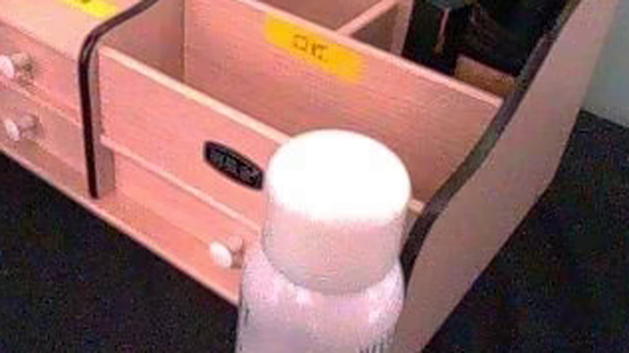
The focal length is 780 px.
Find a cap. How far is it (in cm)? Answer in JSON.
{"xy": [336, 187], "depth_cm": 18.5}
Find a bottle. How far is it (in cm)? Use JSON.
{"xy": [324, 282], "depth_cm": 19.0}
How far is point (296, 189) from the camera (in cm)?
18.5
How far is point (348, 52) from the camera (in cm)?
32.2
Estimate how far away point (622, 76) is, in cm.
47.3
